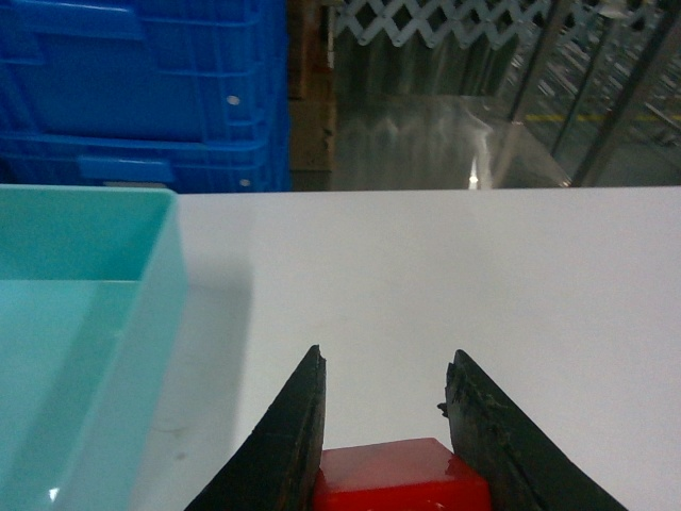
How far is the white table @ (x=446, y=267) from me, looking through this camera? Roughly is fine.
Roughly 45 cm from the viewpoint.

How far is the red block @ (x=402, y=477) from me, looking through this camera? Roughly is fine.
Roughly 8 cm from the viewpoint.

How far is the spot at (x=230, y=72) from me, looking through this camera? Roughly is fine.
Roughly 44 cm from the viewpoint.

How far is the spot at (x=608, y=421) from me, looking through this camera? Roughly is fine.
Roughly 34 cm from the viewpoint.

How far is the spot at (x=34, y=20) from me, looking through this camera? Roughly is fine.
Roughly 39 cm from the viewpoint.

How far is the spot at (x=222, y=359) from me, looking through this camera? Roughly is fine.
Roughly 35 cm from the viewpoint.

